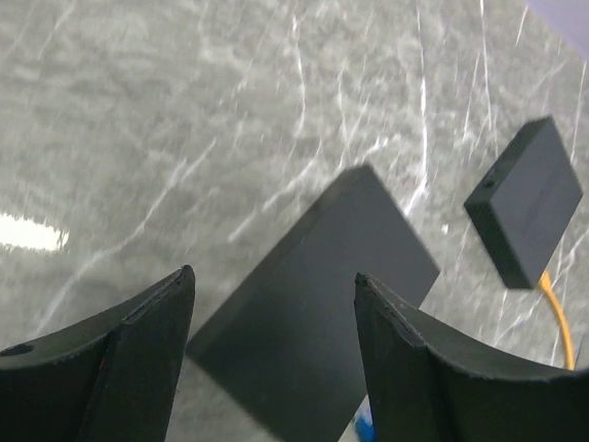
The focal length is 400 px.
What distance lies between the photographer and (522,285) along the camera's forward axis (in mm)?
362

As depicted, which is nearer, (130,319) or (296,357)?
(130,319)

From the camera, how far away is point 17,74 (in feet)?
0.590

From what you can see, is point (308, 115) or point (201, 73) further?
point (308, 115)

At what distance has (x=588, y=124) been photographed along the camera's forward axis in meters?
0.524

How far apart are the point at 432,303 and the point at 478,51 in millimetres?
254

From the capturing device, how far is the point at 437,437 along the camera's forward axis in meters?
0.067

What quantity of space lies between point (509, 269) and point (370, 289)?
29.0 centimetres

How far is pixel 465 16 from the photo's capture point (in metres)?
0.389

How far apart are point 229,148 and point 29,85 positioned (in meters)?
0.101

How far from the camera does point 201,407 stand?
208mm

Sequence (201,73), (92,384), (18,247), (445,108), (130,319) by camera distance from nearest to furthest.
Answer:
(92,384) → (130,319) → (18,247) → (201,73) → (445,108)

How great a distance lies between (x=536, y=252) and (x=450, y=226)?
9.4cm

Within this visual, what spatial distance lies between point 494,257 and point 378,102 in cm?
18.0

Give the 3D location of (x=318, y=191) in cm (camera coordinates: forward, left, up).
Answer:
(26.8, -1.6, 2.0)

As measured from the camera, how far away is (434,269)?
285mm

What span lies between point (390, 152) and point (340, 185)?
0.074 meters

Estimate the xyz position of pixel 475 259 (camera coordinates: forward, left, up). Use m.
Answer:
(0.356, -0.161, -0.035)

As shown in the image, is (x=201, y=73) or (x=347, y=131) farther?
(x=347, y=131)

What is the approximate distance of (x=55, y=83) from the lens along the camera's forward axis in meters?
0.188

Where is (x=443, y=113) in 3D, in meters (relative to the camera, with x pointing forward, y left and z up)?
(0.353, -0.130, 0.094)

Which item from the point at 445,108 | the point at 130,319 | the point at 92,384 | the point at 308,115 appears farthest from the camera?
the point at 445,108

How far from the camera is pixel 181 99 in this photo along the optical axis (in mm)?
222
